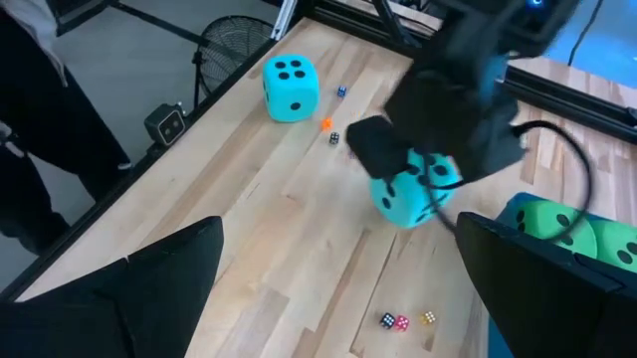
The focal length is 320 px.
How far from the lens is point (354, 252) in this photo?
43.8 cm

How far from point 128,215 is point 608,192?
29.61 inches

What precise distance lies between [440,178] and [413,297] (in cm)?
16.1

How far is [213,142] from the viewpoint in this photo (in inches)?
20.20

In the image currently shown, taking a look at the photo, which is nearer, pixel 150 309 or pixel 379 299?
pixel 150 309

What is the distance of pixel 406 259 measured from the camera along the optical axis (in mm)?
440

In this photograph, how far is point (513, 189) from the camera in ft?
1.711

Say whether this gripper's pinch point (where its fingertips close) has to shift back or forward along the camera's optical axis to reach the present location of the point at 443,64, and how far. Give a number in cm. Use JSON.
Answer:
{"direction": "forward", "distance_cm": 8.9}

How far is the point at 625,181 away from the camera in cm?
55.4

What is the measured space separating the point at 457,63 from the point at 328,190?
0.313m

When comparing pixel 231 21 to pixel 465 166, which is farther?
pixel 231 21

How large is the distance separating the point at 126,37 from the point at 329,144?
2003 mm

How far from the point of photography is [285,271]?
415 mm

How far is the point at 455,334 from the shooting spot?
0.392 m

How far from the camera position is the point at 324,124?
549 millimetres

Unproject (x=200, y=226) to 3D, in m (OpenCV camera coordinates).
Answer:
(-0.034, 0.015, 0.096)

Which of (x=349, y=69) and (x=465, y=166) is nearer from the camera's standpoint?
(x=465, y=166)

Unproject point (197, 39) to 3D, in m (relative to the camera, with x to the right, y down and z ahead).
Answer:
(-0.738, -0.854, 1.999)

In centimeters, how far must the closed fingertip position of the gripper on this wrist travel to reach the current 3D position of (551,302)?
5.7

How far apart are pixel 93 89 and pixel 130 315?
2.056 m

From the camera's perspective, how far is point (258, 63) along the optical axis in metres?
0.629

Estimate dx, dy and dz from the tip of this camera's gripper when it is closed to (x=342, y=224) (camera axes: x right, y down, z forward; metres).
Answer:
(0.027, 0.048, 0.350)

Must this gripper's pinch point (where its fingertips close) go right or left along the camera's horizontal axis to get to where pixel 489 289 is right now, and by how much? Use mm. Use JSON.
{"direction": "right", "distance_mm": 38}

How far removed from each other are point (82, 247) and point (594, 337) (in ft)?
1.621

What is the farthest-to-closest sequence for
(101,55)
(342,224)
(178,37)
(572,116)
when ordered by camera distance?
1. (178,37)
2. (101,55)
3. (572,116)
4. (342,224)

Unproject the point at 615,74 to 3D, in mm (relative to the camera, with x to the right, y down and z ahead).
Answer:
(755, -259, 810)

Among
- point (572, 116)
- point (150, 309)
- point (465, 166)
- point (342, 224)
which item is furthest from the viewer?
point (572, 116)
